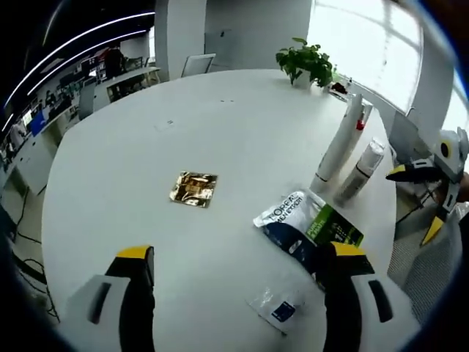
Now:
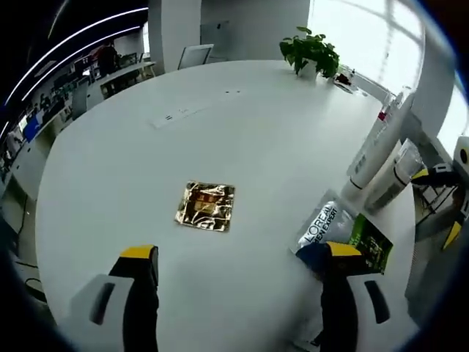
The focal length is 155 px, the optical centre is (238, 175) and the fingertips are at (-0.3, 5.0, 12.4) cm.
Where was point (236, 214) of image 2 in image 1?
[215, 195]
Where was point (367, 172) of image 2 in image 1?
[329, 166]
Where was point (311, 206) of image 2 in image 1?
[279, 194]
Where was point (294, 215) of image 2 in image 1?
[263, 200]
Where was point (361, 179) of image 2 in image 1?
[325, 172]
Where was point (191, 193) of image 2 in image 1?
[183, 179]
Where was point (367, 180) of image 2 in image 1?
[330, 173]
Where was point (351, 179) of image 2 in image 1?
[316, 173]
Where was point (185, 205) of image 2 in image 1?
[177, 187]
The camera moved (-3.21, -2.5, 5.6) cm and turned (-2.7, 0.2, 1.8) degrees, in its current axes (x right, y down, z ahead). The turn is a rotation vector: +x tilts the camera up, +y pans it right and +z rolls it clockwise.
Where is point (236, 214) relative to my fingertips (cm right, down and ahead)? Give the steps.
Same point in image 1: (215, 195)
Lens distortion: small
Without the rotation = (215, 195) rotated by (2.7, -0.2, -1.8) degrees = (215, 188)
Parallax in y = 188 - 214 = -26 px
Pixels from centre = 188 - 175 = 13 px
Depth = (focal length * move down - pixels from centre * move ahead) / parallax = (155 * (-2.5) - 13 * 5.6) / (-26) = (-387.5 - 72.8) / (-26) = -460.3 / (-26) = 17.7 cm
Right of the camera = (x - centre x) * depth / focal length = (236 - 238) * 17.7 / 155 = -0.2 cm
Down from the camera = (y - centre y) * depth / focal length = (214 - 175) * 17.7 / 155 = 4.5 cm
From the fingertips = (right, down, depth) - fingertips = (-0.2, 4.5, 17.7) - (-0.3, 5.0, 12.4) = (0.1, -0.5, 5.3) cm
Between the fingers? no
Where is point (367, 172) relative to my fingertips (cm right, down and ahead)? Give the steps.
Same point in image 1: (329, 166)
Lens distortion: too large to triangulate
Depth by eye ~ 15.0 cm
Right of the camera ~ 16.9 cm
Down from the camera ~ -0.4 cm
From the fingertips = (right, down, depth) - fingertips = (16.9, -0.4, 15.0) - (-0.3, 5.0, 12.4) = (17.2, -5.4, 2.6) cm
Between the fingers? no
